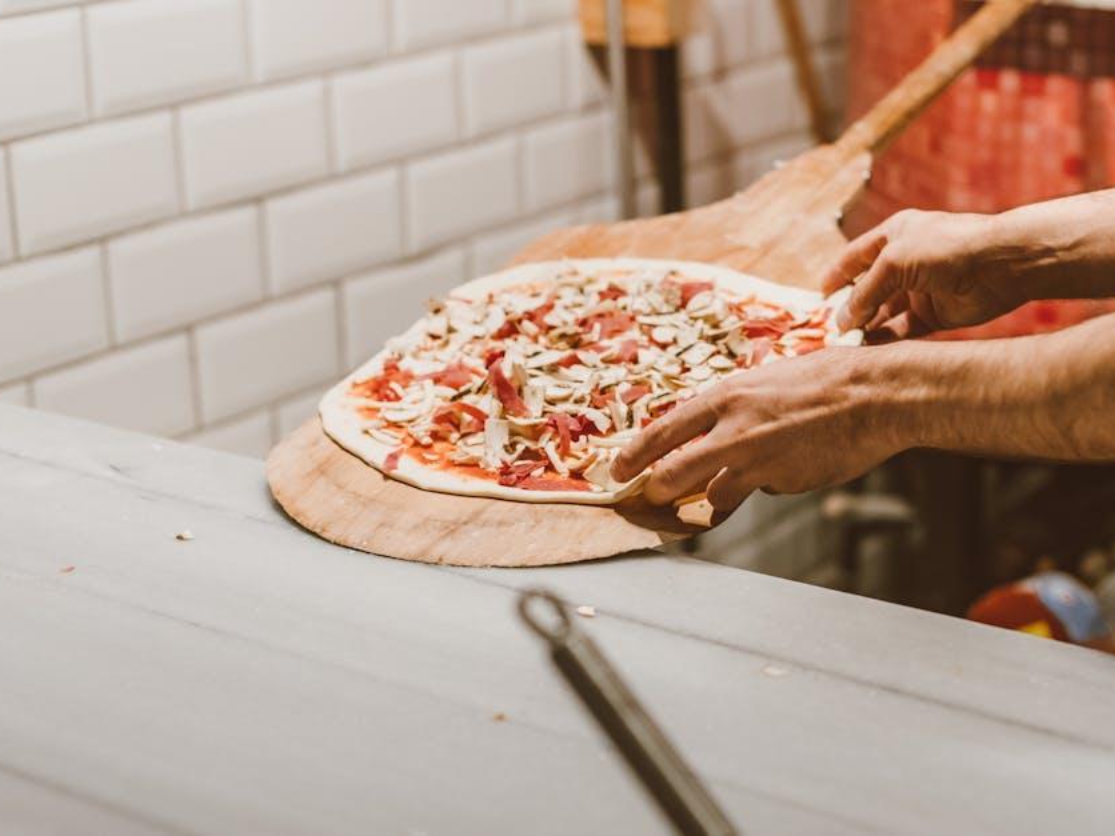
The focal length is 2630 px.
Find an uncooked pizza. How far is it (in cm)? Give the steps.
Location: (560, 371)
Opposite edges: (335, 438), (830, 303)
Apparent size = √((830 - 335)² + (438 - 303)²) = 513 px
Real size ≈ 31.0 cm
Depth = focal length × real size / apparent size = 2630 × 31.0 / 513 = 158.9 cm
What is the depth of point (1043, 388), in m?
1.32
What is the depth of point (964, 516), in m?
2.27
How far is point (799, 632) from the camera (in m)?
1.31
